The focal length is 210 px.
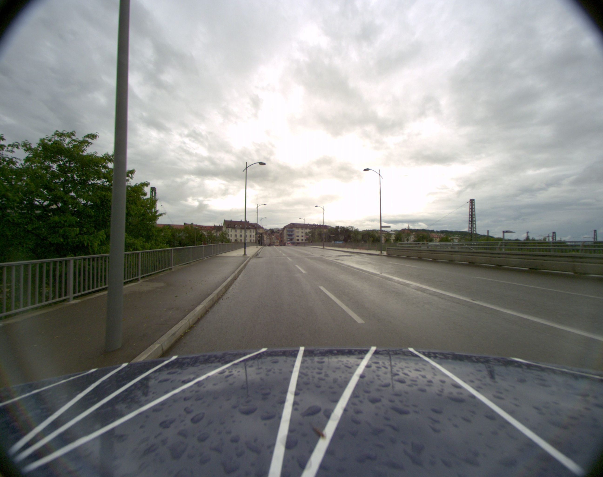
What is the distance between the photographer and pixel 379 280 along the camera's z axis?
824cm

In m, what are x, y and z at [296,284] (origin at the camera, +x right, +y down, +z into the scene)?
(-0.25, 1.65, 8.11)

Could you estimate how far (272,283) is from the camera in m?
8.25

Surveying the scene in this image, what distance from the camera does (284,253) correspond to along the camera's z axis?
24.4 m

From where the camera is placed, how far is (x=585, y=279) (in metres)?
7.16

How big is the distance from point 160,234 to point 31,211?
422 inches

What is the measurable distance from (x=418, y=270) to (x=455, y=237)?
1110 inches

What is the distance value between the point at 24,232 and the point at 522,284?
14361 mm

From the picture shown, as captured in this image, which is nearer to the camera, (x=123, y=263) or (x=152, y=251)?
(x=123, y=263)

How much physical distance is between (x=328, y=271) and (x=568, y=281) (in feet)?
28.4

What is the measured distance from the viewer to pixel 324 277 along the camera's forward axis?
30.1 ft

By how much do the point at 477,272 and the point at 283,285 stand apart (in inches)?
350

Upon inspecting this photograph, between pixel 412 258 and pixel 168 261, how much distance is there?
16.0 m

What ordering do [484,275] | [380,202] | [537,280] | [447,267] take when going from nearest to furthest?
[537,280], [484,275], [447,267], [380,202]

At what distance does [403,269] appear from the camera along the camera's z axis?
36.6 ft

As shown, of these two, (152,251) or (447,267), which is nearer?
(447,267)

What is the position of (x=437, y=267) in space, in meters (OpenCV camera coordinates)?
(7.59, 1.47, 11.88)

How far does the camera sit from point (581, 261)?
745 cm

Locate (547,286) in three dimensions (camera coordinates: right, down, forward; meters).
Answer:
(7.83, 1.44, 6.76)

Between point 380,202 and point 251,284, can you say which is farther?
point 380,202

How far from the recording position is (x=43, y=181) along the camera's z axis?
17.9 feet

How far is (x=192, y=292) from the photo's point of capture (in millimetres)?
6435

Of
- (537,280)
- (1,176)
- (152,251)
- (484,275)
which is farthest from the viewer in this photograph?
(152,251)
